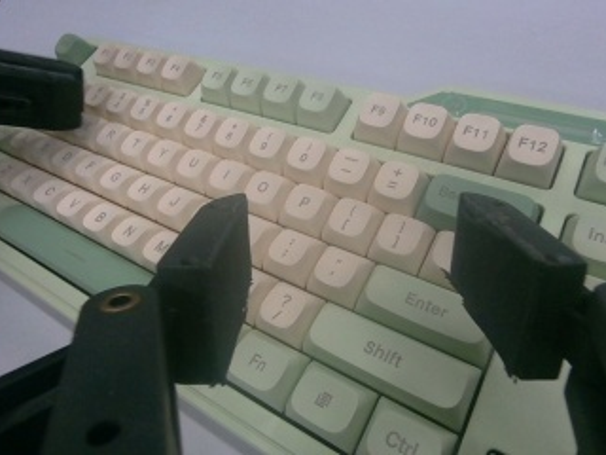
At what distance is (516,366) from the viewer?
76mm

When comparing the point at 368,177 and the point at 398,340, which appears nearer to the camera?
the point at 398,340

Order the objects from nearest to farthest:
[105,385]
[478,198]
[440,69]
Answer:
[105,385]
[478,198]
[440,69]

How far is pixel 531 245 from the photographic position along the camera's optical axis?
75 mm

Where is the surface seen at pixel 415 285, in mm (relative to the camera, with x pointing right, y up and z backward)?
(35, -18, -125)

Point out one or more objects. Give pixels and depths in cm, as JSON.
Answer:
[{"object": "Enter key", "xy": [425, 306], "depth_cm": 12.1}]

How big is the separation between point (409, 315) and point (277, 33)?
0.752 ft

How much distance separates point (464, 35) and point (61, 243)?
0.233 meters

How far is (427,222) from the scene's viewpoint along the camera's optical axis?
0.137 meters

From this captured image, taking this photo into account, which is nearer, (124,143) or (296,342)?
(296,342)

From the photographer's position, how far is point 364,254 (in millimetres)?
140

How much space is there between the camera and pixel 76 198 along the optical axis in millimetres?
186

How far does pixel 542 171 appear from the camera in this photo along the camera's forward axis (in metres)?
0.130

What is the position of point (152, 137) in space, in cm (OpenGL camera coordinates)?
(-6.9, 4.2, -19.3)

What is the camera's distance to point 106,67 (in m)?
0.234

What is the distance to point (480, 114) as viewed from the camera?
0.508 feet

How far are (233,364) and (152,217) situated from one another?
7.9 cm

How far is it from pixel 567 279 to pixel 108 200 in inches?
7.13
